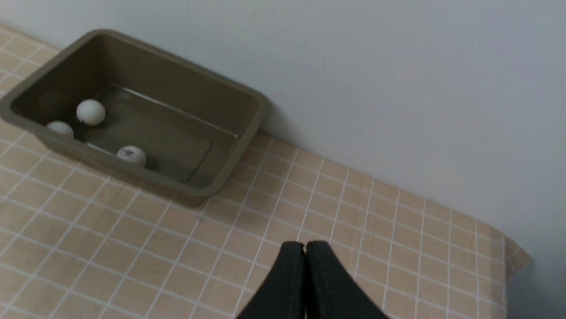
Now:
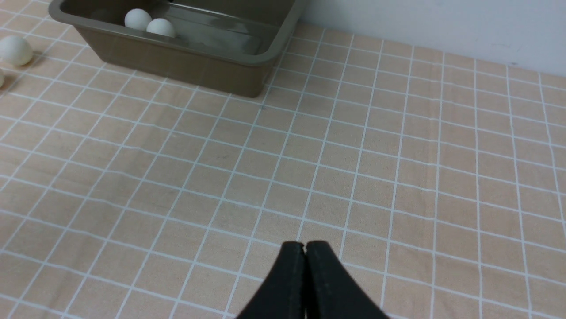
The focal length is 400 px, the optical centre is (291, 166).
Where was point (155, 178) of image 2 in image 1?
[82, 291]
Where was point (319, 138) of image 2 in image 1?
[250, 258]
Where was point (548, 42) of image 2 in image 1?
[460, 189]
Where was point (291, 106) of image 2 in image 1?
[228, 221]
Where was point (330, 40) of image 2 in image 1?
[276, 152]
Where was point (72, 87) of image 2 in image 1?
[11, 174]
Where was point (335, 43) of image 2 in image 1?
[279, 155]
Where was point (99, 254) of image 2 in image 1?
out of view
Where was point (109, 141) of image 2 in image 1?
[41, 243]
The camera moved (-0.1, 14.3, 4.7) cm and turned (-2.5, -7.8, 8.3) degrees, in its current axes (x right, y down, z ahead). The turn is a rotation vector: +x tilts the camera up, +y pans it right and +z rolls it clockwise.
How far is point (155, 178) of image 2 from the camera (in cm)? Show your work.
Match in image 1: (82, 291)
Lens distortion: small
With the camera's turn undone = (82, 291) rotated by (2.5, 7.8, -8.3) degrees = (166, 289)
Shift in y = 289 - 178 = 111 px
Pixels from centre = 289 - 166 = 123 px
Depth = (focal length · move down - pixels from centre · move ahead) / shift = (400 · 14.3 - 123 · 4.7) / 111 = (5720 - 578.1) / 111 = 5141.9 / 111 = 46.3 cm
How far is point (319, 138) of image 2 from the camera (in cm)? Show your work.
Match in image 1: (250, 258)
Lens distortion: small
With the camera's turn undone = (250, 258) rotated by (2.5, 7.8, -8.3) degrees = (317, 241)
Shift in y = 241 - 138 = 103 px
Pixels from centre = 241 - 166 = 75 px
Depth = (focal length · move down - pixels from centre · move ahead) / shift = (400 · 14.3 - 75 · 4.7) / 103 = (5720 - 352.5) / 103 = 5367.5 / 103 = 52.1 cm
